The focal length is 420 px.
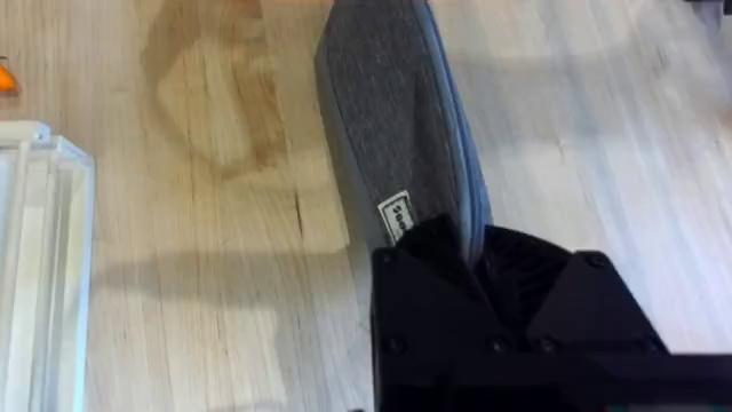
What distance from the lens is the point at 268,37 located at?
0.31 meters

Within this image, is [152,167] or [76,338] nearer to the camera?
[76,338]

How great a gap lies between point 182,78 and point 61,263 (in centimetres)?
14.3

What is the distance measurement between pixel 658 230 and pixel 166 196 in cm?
37.2

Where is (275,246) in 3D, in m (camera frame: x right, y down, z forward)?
(-0.059, 0.024, 0.280)

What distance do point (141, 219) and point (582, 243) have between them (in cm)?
31.7

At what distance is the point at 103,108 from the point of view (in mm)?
282

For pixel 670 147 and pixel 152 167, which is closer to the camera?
pixel 152 167

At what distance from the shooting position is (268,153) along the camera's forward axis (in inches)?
11.53

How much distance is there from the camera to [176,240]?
27.0 cm

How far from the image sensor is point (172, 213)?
0.27m

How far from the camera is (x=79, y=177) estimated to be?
0.845 ft

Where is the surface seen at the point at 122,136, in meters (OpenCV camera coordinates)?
(-0.161, -0.049, 0.279)

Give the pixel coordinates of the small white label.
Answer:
(395, 218)

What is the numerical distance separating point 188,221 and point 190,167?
0.04 metres

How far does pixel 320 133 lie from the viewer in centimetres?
30.3

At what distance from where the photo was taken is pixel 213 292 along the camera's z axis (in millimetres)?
267

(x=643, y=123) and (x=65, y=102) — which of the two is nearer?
(x=65, y=102)
